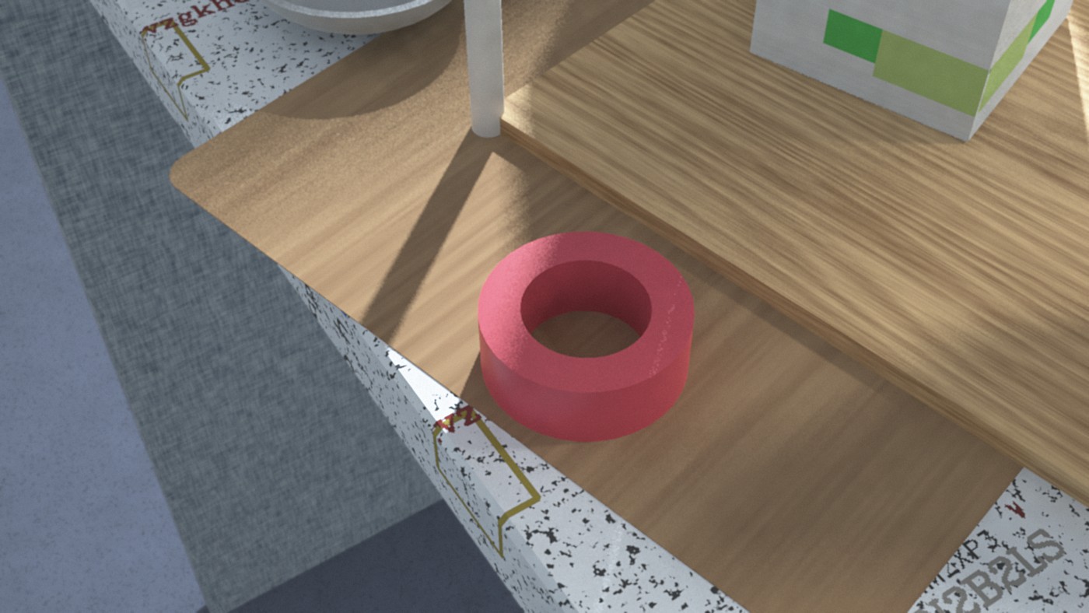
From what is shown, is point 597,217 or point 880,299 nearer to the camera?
point 880,299

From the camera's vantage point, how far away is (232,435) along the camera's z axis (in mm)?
1146

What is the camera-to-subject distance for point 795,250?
0.349 metres

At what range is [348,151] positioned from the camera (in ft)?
1.268

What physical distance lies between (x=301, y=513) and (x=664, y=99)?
96.2cm

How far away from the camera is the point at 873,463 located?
311 mm

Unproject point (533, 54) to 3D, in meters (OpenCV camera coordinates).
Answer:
(-0.004, -0.080, 0.417)

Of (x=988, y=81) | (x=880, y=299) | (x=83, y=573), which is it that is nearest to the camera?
(x=880, y=299)

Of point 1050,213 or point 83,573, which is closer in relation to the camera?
point 1050,213

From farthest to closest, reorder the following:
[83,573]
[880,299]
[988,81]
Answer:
[83,573] → [988,81] → [880,299]

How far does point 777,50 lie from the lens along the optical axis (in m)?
0.399

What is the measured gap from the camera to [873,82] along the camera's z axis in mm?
384

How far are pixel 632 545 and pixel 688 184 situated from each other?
11.4cm

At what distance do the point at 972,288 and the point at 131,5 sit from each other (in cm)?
28.3

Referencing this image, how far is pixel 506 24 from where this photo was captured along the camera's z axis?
1.404 ft

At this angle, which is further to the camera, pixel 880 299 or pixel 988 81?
pixel 988 81

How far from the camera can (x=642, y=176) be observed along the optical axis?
0.369 metres

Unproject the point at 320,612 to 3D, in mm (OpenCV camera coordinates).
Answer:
(-224, 306, 1313)

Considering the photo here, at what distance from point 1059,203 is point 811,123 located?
0.236 ft

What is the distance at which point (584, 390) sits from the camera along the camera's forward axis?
0.989ft

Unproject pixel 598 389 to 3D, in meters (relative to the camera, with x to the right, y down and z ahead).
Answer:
(0.012, 0.019, 0.302)

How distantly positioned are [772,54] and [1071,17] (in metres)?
0.101

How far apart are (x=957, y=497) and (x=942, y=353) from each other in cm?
3.9
